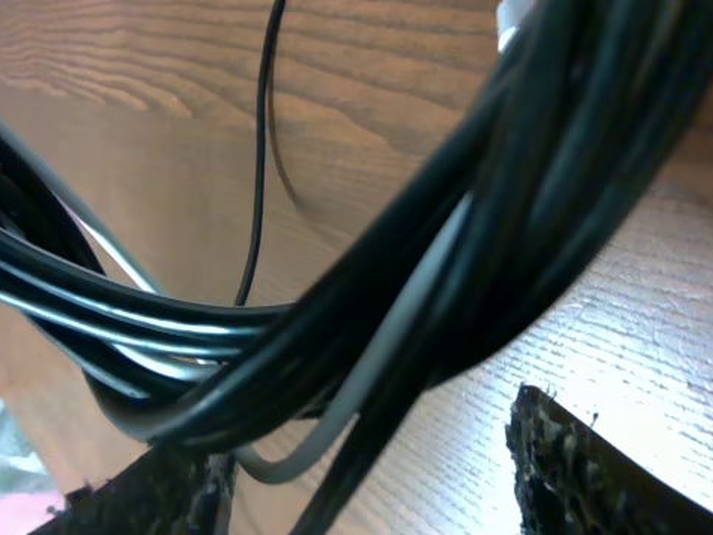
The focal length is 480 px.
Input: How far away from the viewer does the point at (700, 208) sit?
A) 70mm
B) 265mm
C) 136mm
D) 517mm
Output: C
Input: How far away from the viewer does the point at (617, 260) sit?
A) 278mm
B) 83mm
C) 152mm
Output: C
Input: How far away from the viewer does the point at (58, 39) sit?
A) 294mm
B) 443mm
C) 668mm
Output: B
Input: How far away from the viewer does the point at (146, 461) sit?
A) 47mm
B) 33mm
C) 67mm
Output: C
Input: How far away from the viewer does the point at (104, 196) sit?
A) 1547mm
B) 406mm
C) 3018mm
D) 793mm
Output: B
